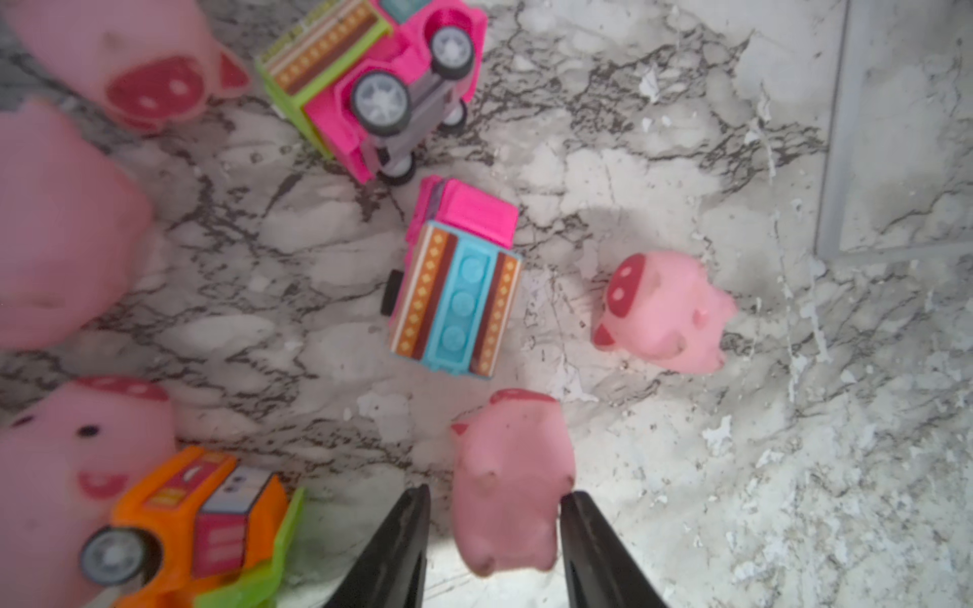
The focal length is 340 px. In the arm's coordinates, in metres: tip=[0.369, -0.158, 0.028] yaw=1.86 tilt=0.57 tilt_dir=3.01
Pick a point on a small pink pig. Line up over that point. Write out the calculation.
Small pink pig: at (515, 452)
Spot straight below the gripper: (491, 502)
Gap right in the image ≈ 0.003 m
Gap up in the image ≈ 0.016 m
Image right, in the arm's axes = (cos(yaw), sin(yaw)) = (cos(1.86), sin(1.86)) = (-0.285, 0.958)
Image up, in the arm's axes = (-sin(yaw), cos(yaw)) = (-0.958, -0.285)
Move = gap right · image right + gap up · image up = 0.003 · (-0.285, 0.958) + 0.016 · (-0.958, -0.285) = (-0.016, -0.002) m
Goal = tip + move = (0.369, -0.158) + (-0.016, -0.002) = (0.353, -0.160) m
Length of the move = √((-0.016)² + (-0.002)²) = 0.016 m
Already lined up (within 0.02 m)? 0.016 < 0.02, so yes
